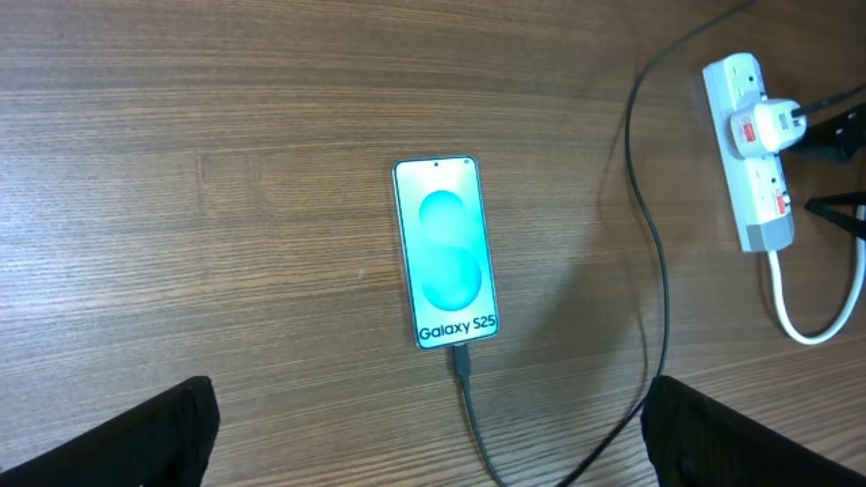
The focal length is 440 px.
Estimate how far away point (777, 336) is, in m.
0.48
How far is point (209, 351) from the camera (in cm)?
29.2
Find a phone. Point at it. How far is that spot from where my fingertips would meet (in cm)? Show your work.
Where the fingertips would meet: pixel (429, 400), depth ≈ 9.5 cm
Phone: pixel (437, 183), depth ≈ 34.4 cm
Forward = object depth − fingertip depth = 34.4 − 9.5 = 24.9 cm
Right of the fingertips ≈ 0.4 cm
Down from the fingertips ≈ -8.2 cm
Straight-line distance = √(forward² + right² + down²) = √(24.9² + 0.4² + (-8.2)²) = 26.2 cm
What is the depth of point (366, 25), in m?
0.34
